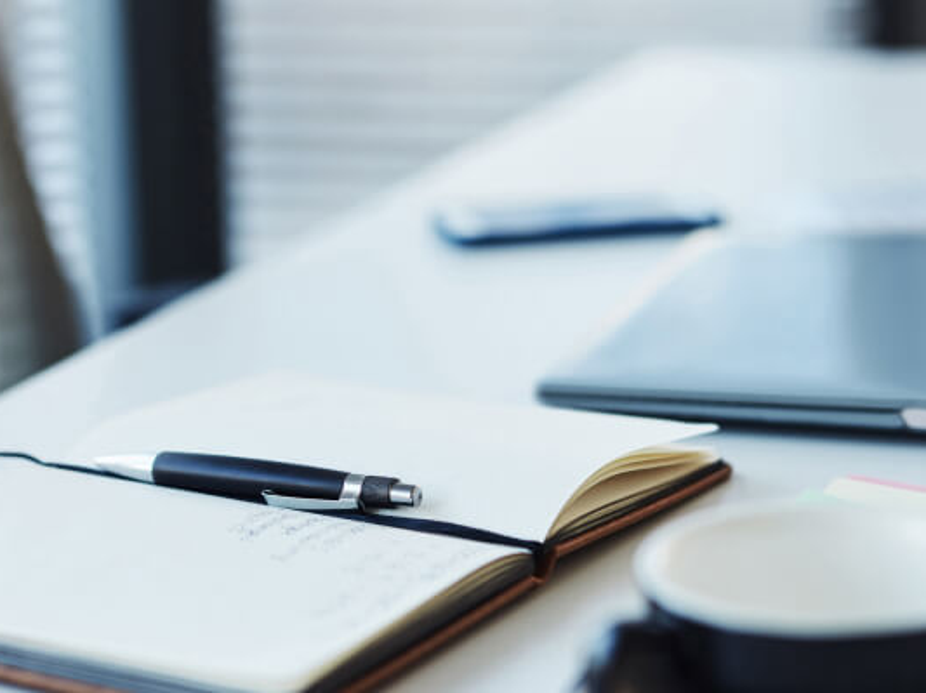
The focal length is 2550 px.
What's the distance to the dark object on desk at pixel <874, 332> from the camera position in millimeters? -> 1072 mm
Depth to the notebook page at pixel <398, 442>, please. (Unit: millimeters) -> 937 mm
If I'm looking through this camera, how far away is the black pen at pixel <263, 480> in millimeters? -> 886 mm
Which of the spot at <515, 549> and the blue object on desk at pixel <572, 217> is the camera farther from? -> the blue object on desk at pixel <572, 217>
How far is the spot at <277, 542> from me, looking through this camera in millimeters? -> 844 mm
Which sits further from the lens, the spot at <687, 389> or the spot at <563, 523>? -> the spot at <687, 389>
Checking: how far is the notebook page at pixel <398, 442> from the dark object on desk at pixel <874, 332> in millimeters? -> 242 mm
